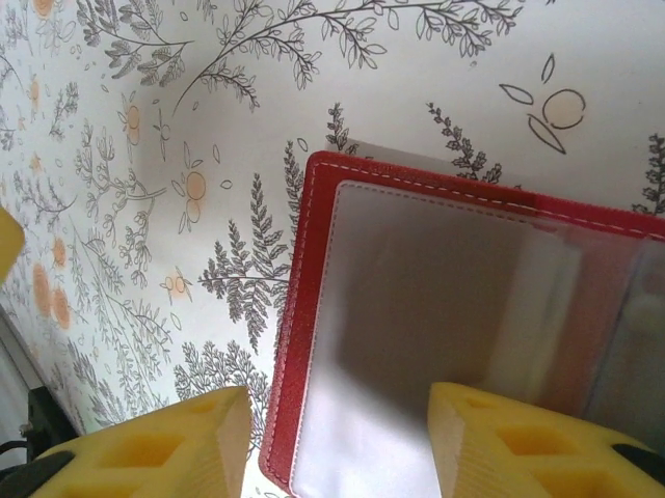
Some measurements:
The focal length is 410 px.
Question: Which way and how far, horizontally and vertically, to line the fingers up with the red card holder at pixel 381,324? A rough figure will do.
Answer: 0.01 m right, 0.01 m up

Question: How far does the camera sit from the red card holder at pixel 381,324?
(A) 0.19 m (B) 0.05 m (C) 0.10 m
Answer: (C) 0.10 m

